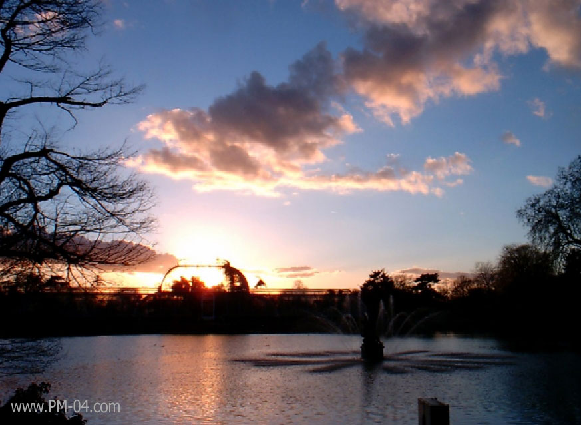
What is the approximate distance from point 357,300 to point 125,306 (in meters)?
34.2

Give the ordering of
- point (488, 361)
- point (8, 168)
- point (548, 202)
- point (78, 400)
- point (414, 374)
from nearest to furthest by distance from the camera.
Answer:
point (8, 168)
point (78, 400)
point (414, 374)
point (488, 361)
point (548, 202)

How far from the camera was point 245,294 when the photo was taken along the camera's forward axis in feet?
262

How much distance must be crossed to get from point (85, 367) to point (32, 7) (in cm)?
1932

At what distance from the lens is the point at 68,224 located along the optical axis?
8398 mm

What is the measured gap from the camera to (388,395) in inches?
615

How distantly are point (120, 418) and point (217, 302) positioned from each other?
64371 mm

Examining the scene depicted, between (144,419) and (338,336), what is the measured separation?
37758mm

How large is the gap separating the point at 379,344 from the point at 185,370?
923 centimetres

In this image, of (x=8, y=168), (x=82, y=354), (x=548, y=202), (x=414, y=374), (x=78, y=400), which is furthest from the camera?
(x=548, y=202)

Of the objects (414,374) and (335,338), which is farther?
(335,338)

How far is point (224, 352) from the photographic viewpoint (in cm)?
3247

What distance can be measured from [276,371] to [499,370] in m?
8.74

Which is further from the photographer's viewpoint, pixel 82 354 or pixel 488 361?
pixel 82 354

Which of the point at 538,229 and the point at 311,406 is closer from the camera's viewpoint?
the point at 311,406

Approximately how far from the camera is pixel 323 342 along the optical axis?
40.8m

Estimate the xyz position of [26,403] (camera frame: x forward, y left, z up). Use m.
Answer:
(8.70, 4.24, -3.07)

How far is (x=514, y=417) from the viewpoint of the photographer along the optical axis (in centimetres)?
1275

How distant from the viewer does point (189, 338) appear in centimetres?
5022

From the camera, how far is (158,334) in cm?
5884

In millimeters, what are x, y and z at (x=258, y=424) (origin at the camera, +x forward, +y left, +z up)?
(12305, 727, -4825)

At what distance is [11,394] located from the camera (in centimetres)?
1627

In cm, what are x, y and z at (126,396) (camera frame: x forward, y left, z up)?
(1616, 489, -550)
